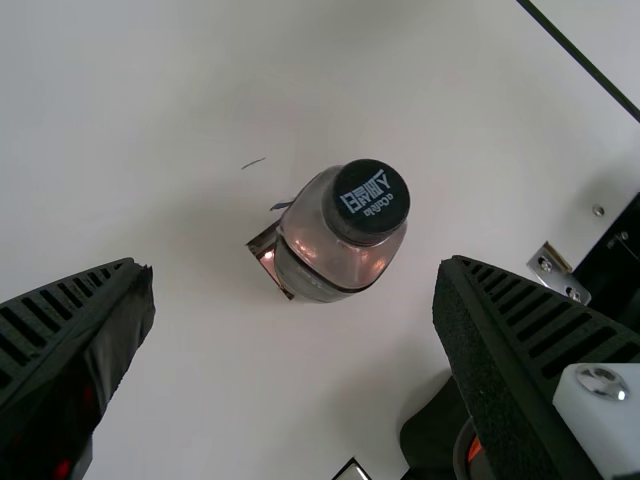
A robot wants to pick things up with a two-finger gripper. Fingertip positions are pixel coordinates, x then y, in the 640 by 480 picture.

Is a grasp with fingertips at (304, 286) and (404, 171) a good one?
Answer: Yes

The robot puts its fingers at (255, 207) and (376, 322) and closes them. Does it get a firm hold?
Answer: No

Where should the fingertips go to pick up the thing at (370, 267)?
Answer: [[279, 263], [398, 164]]

